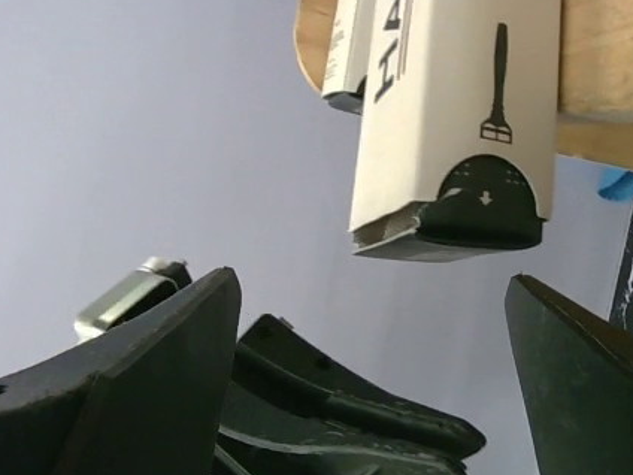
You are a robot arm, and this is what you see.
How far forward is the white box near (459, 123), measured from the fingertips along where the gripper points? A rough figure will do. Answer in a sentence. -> The remaining forward travel before the fingers are even with the white box near (459, 123) is 14 mm.
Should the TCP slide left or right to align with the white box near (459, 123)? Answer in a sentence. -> In this image, the white box near (459, 123) sits on the gripper's right.
